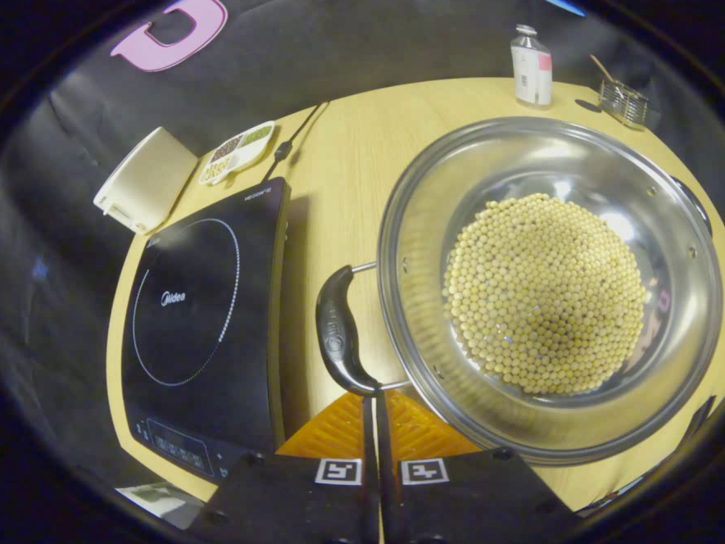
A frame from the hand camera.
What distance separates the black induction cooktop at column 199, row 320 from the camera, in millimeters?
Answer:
198 millimeters
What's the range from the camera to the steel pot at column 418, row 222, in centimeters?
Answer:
17.4 centimeters
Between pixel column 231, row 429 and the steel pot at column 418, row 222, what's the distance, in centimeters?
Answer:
22.6 centimeters
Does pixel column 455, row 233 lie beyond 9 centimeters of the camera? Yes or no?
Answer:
yes
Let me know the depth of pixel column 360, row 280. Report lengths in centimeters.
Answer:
22.5 centimeters
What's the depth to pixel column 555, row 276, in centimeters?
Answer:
16.6 centimeters
